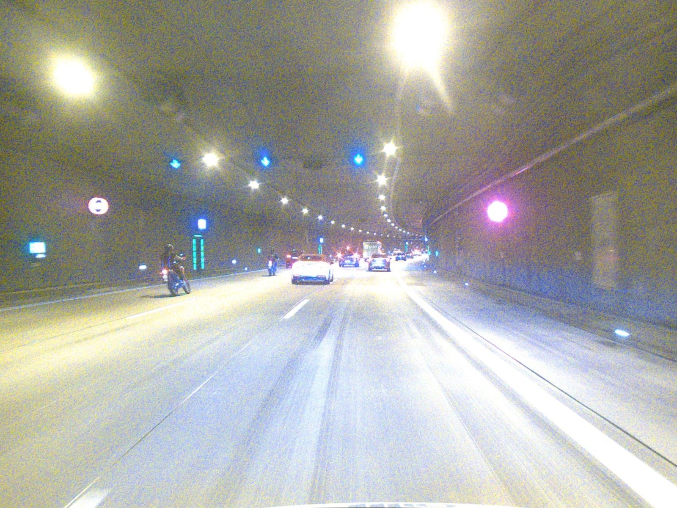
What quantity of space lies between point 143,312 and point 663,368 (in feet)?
38.4

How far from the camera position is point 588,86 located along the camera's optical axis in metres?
16.3

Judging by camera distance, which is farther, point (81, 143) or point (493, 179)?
point (493, 179)

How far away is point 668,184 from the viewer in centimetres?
1214

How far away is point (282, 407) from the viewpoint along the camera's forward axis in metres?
6.72

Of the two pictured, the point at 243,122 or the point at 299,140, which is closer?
the point at 243,122

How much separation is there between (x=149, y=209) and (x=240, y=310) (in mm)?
18072

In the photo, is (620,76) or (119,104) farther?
(119,104)

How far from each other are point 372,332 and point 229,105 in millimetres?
10186

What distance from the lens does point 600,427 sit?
6034 millimetres

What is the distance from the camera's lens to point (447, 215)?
158 ft

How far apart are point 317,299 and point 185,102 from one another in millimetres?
7430

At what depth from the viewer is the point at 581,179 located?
56.0 feet

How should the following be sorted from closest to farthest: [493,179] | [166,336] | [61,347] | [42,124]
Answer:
[61,347] < [166,336] < [42,124] < [493,179]

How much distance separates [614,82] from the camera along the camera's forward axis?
14.7m

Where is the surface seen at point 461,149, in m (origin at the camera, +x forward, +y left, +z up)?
(25.80, -4.68, 3.78)

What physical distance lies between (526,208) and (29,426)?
1957 centimetres

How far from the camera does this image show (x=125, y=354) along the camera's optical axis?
33.0ft

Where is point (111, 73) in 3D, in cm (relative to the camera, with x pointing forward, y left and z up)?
(1679, 549, 419)

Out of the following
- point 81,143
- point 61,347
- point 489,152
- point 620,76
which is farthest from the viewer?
point 489,152

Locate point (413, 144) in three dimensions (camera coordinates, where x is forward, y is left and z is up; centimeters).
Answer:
(2501, -276, 383)

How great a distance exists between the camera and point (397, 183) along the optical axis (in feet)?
126

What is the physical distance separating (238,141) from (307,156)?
3390 mm
